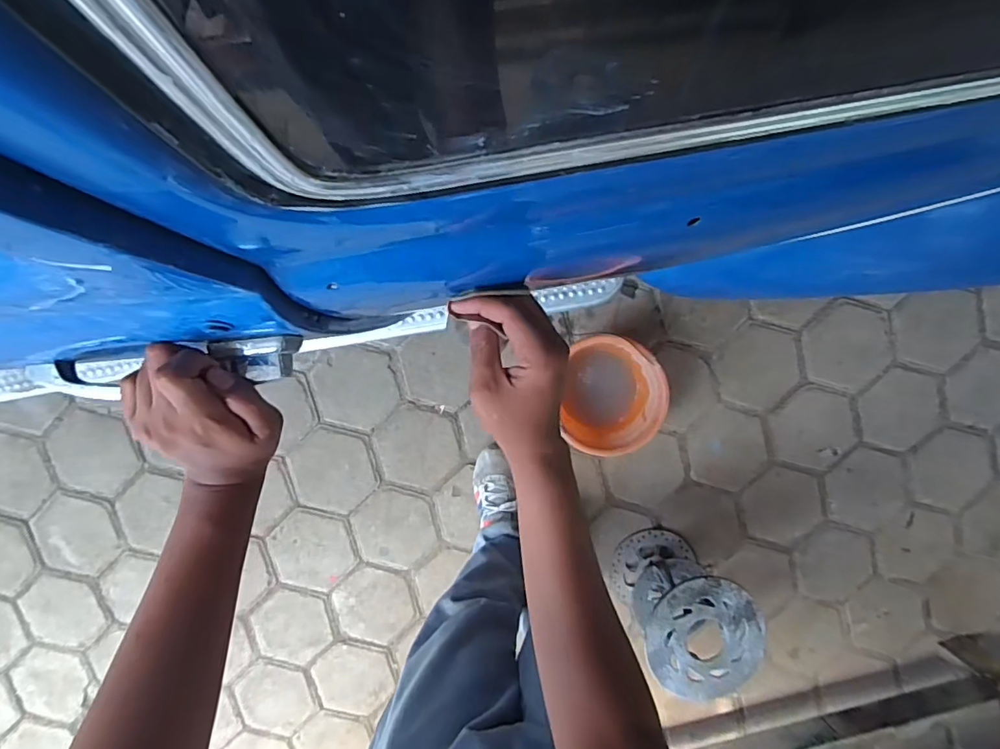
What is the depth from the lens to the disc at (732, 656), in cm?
99.0
